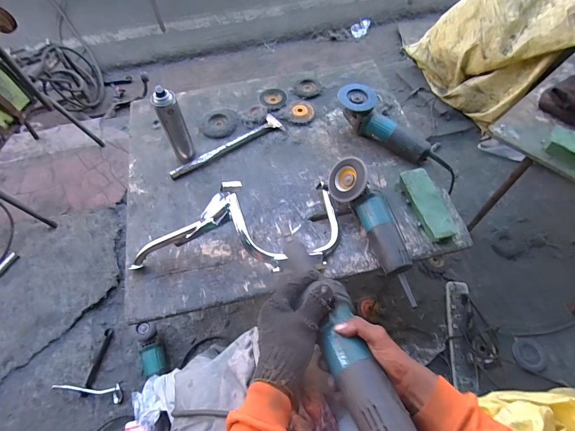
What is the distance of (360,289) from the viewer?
3.489 feet

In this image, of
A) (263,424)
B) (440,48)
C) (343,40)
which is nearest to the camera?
(263,424)

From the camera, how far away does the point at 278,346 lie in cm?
41.1

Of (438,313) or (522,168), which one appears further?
(438,313)

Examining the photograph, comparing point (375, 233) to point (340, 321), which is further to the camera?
point (375, 233)

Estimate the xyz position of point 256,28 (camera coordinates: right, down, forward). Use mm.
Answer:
(-178, -1071, 1836)

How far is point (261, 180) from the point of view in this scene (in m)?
0.800

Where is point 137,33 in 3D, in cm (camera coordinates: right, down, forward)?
(-84.7, -102.8, 181.1)

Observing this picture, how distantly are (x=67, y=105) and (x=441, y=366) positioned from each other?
185.1 centimetres

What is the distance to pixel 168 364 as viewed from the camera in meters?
0.970

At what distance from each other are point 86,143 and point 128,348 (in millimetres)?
863

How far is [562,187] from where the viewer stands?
1.165 meters

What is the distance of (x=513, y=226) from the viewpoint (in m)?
1.142

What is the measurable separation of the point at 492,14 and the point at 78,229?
5.375ft

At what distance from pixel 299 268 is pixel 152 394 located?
0.638 meters

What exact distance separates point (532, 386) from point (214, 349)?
894mm

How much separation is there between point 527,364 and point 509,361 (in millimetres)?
57

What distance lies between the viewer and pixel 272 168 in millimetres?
820

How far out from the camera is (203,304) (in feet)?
2.151

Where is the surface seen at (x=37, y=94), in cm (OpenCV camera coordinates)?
(-84.6, -41.0, 108.4)

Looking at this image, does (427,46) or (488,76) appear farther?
(427,46)

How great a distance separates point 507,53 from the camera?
3.661ft

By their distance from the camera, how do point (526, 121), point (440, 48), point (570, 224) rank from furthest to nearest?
point (440, 48)
point (570, 224)
point (526, 121)
